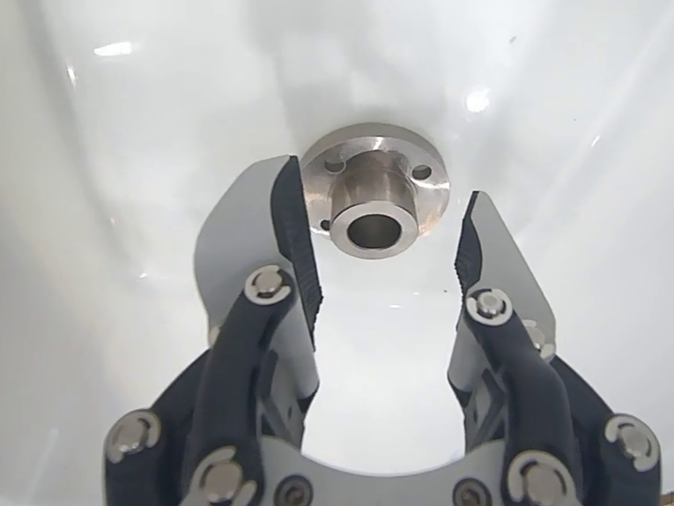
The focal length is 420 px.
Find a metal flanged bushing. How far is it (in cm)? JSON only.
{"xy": [375, 182], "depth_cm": 14.2}
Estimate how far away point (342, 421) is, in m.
0.344
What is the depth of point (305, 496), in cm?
5.9
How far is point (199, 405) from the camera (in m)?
0.067
